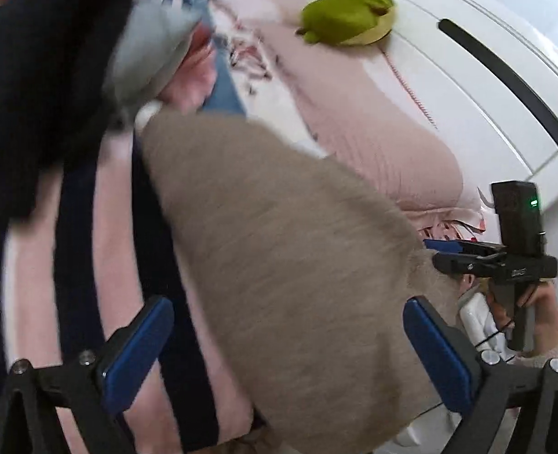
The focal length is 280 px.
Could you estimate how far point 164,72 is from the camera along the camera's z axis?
0.242 m

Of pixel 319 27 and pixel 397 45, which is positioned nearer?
pixel 319 27

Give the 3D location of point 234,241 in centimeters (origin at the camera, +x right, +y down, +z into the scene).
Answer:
(-2.8, 0.9, 17.6)

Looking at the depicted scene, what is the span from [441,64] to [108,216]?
87.0 centimetres

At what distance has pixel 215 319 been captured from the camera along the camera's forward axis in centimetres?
17.8

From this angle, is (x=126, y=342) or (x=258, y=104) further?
(x=258, y=104)

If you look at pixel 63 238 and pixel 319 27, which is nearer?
pixel 63 238

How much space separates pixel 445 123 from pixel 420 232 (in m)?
0.409

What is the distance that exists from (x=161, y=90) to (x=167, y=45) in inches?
2.25

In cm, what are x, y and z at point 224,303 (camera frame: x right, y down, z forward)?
(-3.5, 4.9, 17.4)

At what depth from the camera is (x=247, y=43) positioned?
1.949 feet

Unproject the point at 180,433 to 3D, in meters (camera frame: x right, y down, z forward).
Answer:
(-0.064, 0.133, 0.135)

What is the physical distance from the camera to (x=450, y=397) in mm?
66

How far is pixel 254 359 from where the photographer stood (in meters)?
0.161

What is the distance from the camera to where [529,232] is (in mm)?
196

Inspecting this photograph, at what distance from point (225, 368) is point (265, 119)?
0.351 meters

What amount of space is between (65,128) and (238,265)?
7.13 inches

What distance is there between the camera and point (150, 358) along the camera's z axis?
0.089 meters

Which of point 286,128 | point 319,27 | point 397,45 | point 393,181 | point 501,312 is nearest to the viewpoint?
point 501,312

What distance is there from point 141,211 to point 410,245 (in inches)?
8.89

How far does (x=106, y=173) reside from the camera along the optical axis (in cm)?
21.6

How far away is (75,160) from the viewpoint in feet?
0.660

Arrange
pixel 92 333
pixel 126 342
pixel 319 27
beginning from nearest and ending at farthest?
pixel 126 342, pixel 92 333, pixel 319 27
